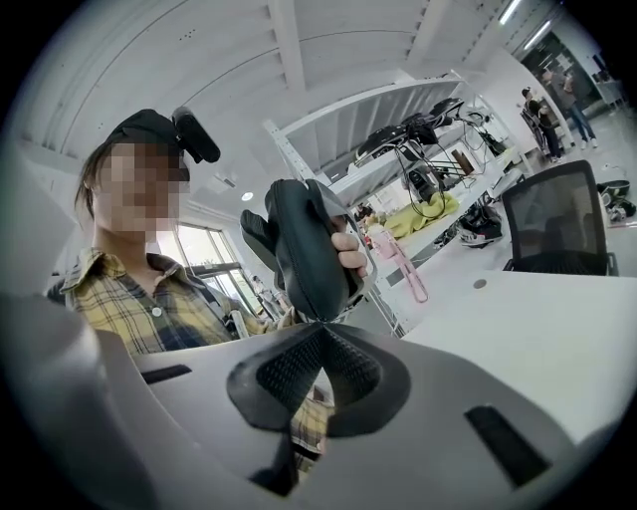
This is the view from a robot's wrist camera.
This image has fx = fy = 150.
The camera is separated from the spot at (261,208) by 183 inches.
